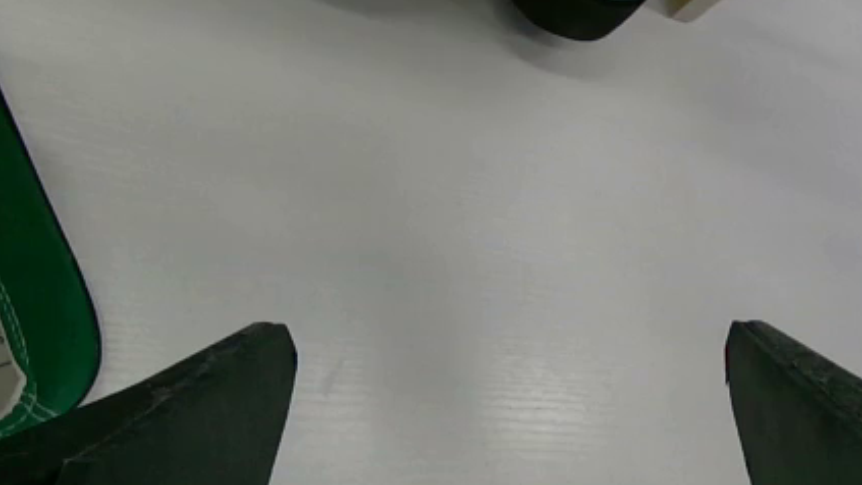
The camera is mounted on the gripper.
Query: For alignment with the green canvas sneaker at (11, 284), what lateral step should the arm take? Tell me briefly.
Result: Roughly 15.3 centimeters left for the green canvas sneaker at (11, 284).
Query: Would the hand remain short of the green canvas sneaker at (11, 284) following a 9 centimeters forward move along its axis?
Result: No
